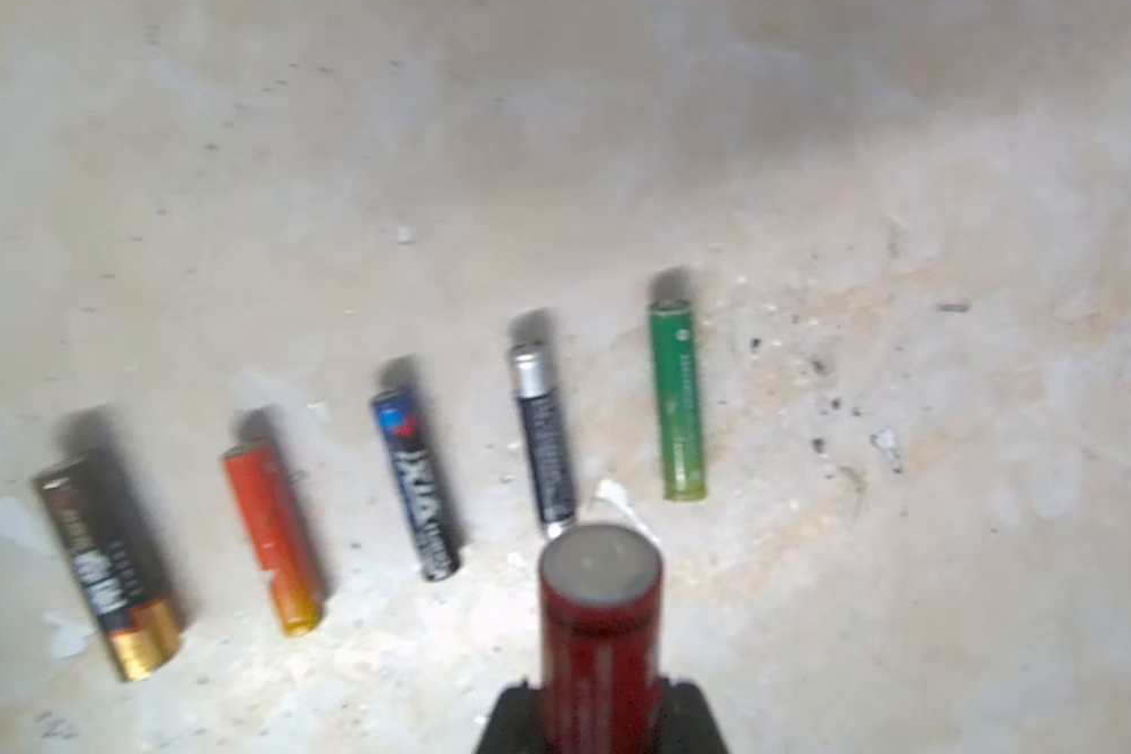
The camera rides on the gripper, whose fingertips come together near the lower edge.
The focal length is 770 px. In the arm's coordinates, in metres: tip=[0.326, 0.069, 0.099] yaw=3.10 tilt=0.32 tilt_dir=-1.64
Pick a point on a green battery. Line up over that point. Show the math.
Green battery: at (669, 314)
Spot straight below the gripper: (602, 740)
Gap right in the picture ~ 0.018 m
Gap up in the picture ~ 0.037 m
Picture right, in the arm's axes = (cos(yaw), sin(yaw)) = (cos(3.10), sin(3.10)) = (-0.999, 0.042)
Picture up, in the arm's axes = (-sin(yaw), cos(yaw)) = (-0.042, -0.999)
Move = gap right * picture right + gap up * picture up = 0.018 * (-0.999, 0.042) + 0.037 * (-0.042, -0.999) = (-0.020, -0.036) m
New position = tip + move = (0.326, 0.069) + (-0.020, -0.036) = (0.306, 0.033) m
Distance to move = sqrt((-0.020)**2 + (-0.036)**2) = 0.041 m
Lined up before the move (within 0.02 m)? 0.041 >= 0.02, so no
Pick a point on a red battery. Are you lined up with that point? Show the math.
Red battery: at (600, 570)
Spot straight below the gripper: (602, 740)
Gap right in the picture ~ -0.001 m
Gap up in the picture ~ 0.028 m
Picture right, in the arm's axes = (cos(yaw), sin(yaw)) = (cos(3.10), sin(3.10)) = (-0.999, 0.042)
Picture up, in the arm's axes = (-sin(yaw), cos(yaw)) = (-0.042, -0.999)
Move = gap right * picture right + gap up * picture up = -0.001 * (-0.999, 0.042) + 0.028 * (-0.042, -0.999) = (0.000, -0.028) m
New position = tip + move = (0.326, 0.069) + (0.000, -0.028) = (0.326, 0.041) m
Distance to move = sqrt(0.000**2 + (-0.028)**2) = 0.028 m
Lined up (within 0.02 m)? 0.028 >= 0.02, so no
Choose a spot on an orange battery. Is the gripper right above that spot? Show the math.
Orange battery: at (251, 465)
Spot straight below the gripper: (602, 740)
Gap right in the picture ~ -0.073 m
Gap up in the picture ~ 0.004 m
Picture right, in the arm's axes = (cos(yaw), sin(yaw)) = (cos(3.10), sin(3.10)) = (-0.999, 0.042)
Picture up, in the arm's axes = (-sin(yaw), cos(yaw)) = (-0.042, -0.999)
Move = gap right * picture right + gap up * picture up = -0.073 * (-0.999, 0.042) + 0.004 * (-0.042, -0.999) = (0.073, -0.007) m
New position = tip + move = (0.326, 0.069) + (0.073, -0.007) = (0.399, 0.062) m
Distance to move = sqrt(0.073**2 + (-0.007)**2) = 0.073 m
Lined up (within 0.02 m)? 0.073 >= 0.02, so no
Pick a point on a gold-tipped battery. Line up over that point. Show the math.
Gold-tipped battery: at (83, 489)
Spot straight below the gripper: (602, 740)
Gap right in the picture ~ -0.109 m
Gap up in the picture ~ 0.000 m
Picture right, in the arm's axes = (cos(yaw), sin(yaw)) = (cos(3.10), sin(3.10)) = (-0.999, 0.042)
Picture up, in the arm's axes = (-sin(yaw), cos(yaw)) = (-0.042, -0.999)
Move = gap right * picture right + gap up * picture up = -0.109 * (-0.999, 0.042) + 0.000 * (-0.042, -0.999) = (0.109, -0.005) m
New position = tip + move = (0.326, 0.069) + (0.109, -0.005) = (0.435, 0.064) m
Distance to move = sqrt(0.109**2 + (-0.005)**2) = 0.109 m
Lined up before the move (within 0.02 m)? 0.109 >= 0.02, so no
